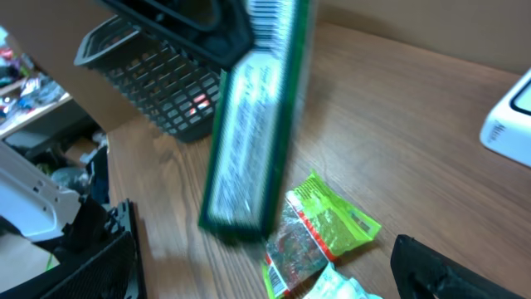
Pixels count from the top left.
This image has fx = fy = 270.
The sideways correction needed to align the end effector with the green snack packet at <325, 227> is 0.086 m right.
Along the gripper's pointing direction, the green snack packet at <325, 227> lies ahead of the fingertips by 0.223 m.
